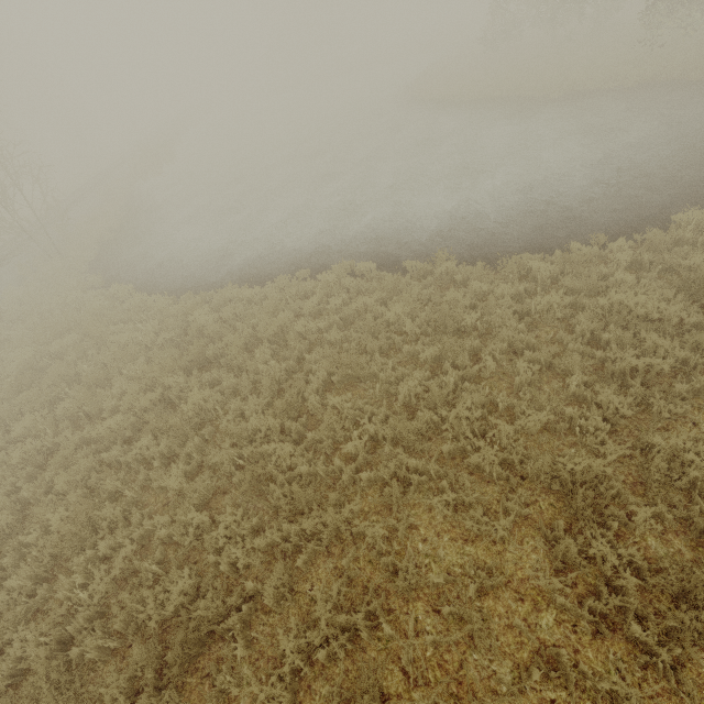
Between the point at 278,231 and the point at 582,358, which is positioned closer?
the point at 582,358

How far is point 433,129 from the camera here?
62.9 feet

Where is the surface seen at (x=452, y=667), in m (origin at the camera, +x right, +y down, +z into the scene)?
(1.07, 3.35, 3.75)

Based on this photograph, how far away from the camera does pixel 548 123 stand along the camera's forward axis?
15.3 metres

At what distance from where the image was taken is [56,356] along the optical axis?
34.9 ft

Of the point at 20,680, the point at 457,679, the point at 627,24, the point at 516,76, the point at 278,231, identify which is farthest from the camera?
the point at 627,24

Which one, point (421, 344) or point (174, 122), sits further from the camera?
point (174, 122)

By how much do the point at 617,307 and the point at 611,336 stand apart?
1.90ft

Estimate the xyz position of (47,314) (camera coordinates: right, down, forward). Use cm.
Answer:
(-1068, -133, 1236)

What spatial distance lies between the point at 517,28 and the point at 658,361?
1240 inches

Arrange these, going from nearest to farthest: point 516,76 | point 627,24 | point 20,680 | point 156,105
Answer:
point 20,680 < point 516,76 < point 627,24 < point 156,105

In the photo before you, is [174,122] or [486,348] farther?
[174,122]

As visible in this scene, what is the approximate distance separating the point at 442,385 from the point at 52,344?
1145cm

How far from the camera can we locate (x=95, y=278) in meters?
14.0

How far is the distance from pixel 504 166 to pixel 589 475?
12.6m

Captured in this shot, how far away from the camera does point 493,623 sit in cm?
362

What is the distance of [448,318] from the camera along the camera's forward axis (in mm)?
7035

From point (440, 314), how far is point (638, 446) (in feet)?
12.3

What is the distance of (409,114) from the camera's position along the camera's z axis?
75.0ft

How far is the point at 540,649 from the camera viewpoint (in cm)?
368

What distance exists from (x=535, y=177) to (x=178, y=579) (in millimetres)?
14316
